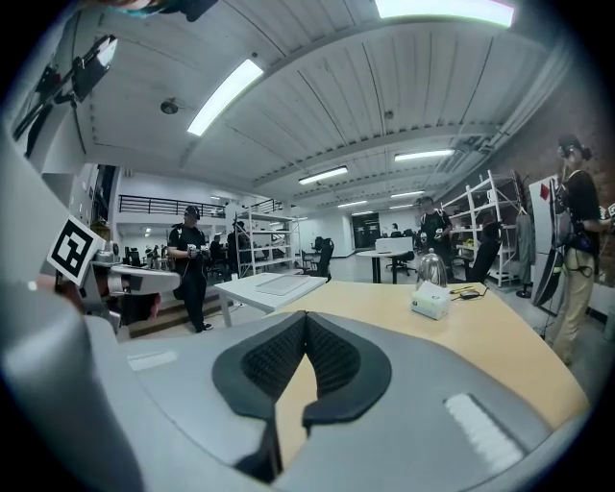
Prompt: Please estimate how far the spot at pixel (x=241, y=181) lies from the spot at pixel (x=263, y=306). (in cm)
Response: about 367.8 centimeters

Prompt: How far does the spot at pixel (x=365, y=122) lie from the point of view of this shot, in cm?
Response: about 185.5 centimeters

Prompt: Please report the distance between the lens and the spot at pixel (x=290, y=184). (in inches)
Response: about 169.4 inches

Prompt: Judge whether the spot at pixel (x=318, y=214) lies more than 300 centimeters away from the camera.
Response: yes

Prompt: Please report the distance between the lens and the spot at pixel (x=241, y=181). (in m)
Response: about 3.478 meters

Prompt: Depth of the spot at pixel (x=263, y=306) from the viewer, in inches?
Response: about 28.8 inches

